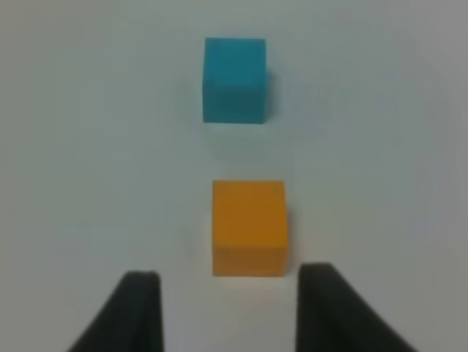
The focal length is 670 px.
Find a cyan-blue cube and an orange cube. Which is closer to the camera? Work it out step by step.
Cyan-blue cube: at (232, 80), depth ≈ 40.8 cm
Orange cube: at (249, 226), depth ≈ 35.0 cm
Comparison: 35.0 < 40.8
Answer: orange cube
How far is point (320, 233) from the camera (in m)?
0.392
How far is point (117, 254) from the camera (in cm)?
38.2
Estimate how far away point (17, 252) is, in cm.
38.1
